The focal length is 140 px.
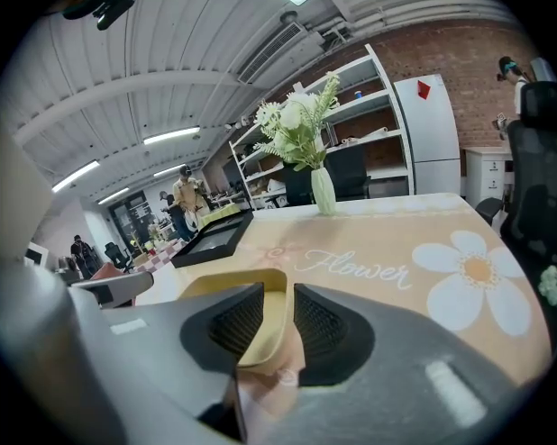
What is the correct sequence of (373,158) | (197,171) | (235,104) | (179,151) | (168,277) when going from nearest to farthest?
(168,277), (373,158), (235,104), (179,151), (197,171)

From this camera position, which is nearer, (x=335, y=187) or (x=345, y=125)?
(x=335, y=187)

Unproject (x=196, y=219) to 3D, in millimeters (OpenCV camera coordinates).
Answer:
(-1389, -45, 2090)

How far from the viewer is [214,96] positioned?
191.0 cm

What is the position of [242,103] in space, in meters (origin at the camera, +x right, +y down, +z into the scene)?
(-0.843, -2.799, 2.496)

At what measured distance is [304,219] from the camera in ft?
1.248

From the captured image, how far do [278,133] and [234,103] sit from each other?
3.458 meters

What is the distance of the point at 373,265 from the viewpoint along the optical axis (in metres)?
0.159

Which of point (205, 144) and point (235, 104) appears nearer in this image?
point (235, 104)

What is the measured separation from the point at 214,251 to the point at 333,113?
1.779 metres

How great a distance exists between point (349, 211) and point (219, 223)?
528 mm

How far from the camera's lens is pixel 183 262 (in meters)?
0.344

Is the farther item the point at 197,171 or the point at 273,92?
the point at 197,171

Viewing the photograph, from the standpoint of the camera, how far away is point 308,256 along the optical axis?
0.230m

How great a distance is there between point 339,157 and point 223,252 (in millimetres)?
1511

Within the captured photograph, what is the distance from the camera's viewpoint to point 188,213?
2.073m

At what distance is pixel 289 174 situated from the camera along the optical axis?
1.802 m

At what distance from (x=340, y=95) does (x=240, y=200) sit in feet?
11.747

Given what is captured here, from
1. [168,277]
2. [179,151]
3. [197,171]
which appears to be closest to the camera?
[168,277]

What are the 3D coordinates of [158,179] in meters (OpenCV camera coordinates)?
(-4.550, -1.576, 3.999)

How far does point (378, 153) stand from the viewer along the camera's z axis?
60.50 inches

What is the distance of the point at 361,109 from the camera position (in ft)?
4.002

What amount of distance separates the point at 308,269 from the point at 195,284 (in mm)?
180
